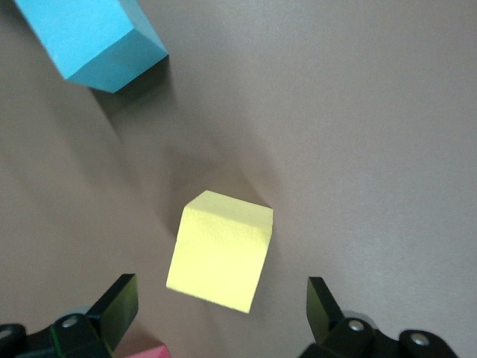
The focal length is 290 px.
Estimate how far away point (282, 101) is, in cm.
23.1
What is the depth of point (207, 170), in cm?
24.7
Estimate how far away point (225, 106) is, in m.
0.237
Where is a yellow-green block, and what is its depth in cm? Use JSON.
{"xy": [224, 235], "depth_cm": 18.4}
